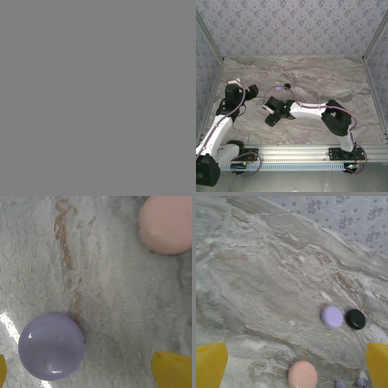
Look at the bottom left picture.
Question: Along the hand's own axes, what displacement gets it to the pink case at (174, 223)?
Answer: 69 mm right, 70 mm up and 59 mm forward

Question: Which way must you shift to be aligned with the domed lilac case at (51, 346): left or right?
Answer: left

Question: What forward advance puts the fingertips level with the domed lilac case at (51, 346)?
Answer: about 22 mm

